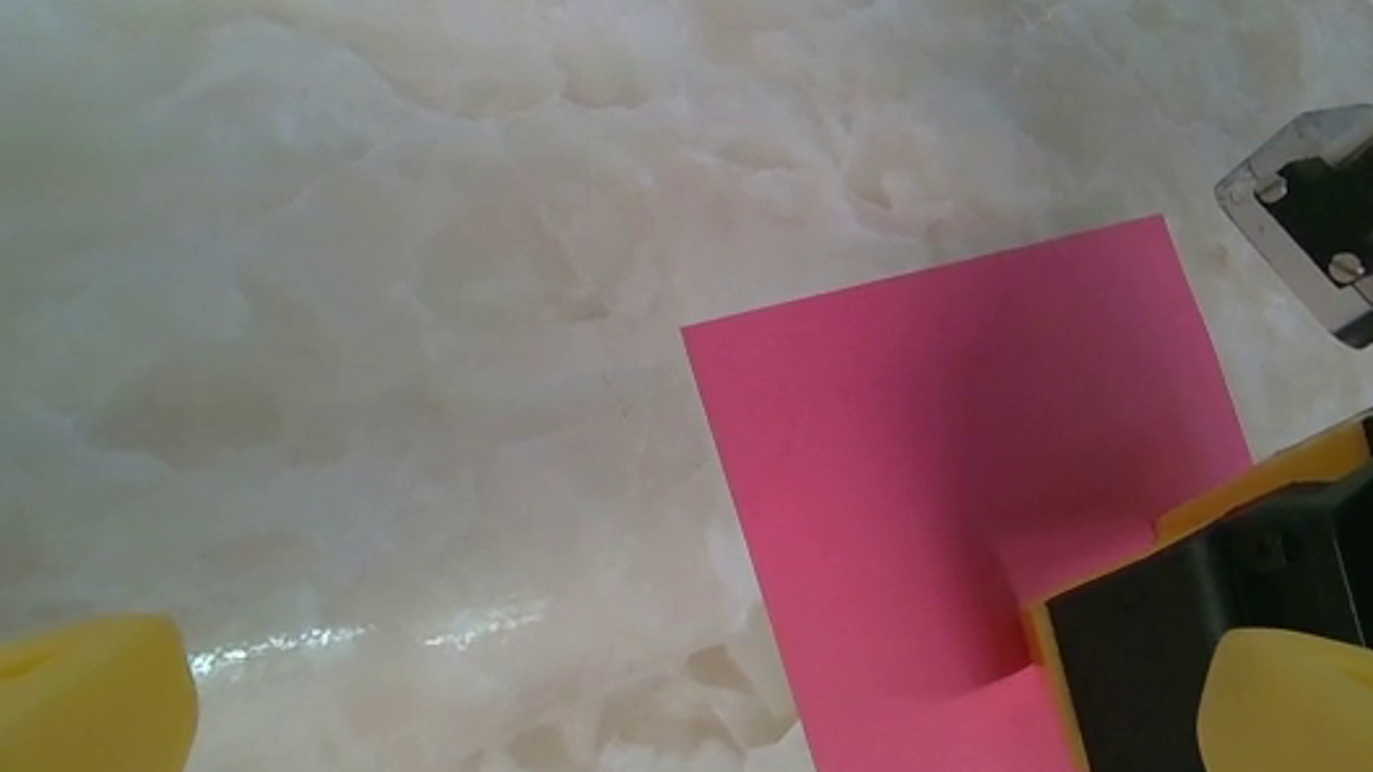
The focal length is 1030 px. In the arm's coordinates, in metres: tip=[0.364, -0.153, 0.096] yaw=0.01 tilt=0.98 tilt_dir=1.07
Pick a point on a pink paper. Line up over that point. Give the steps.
Pink paper: pixel (947, 440)
Going straight down, the gripper lands at: (376, 672)
Error right in the image ≈ 0.128 m
Error up in the image ≈ 0.053 m
Image right, in the arm's axes = (cos(yaw), sin(yaw)) = (cos(0.01), sin(0.01)) = (1.000, 0.010)
Image up, in the arm's axes = (-sin(yaw), cos(yaw)) = (-0.010, 1.000)
Move = error right × image right + error up × image up = 0.128 × (1.000, 0.010) + 0.053 × (-0.010, 1.000) = (0.127, 0.054) m
New position = tip + move = (0.364, -0.153) + (0.127, 0.054) = (0.491, -0.099) m
Distance to move = √(0.127² + 0.054²) = 0.138 m
Lined up before moving (within 0.02 m)? 0.138 ≥ 0.02, so no
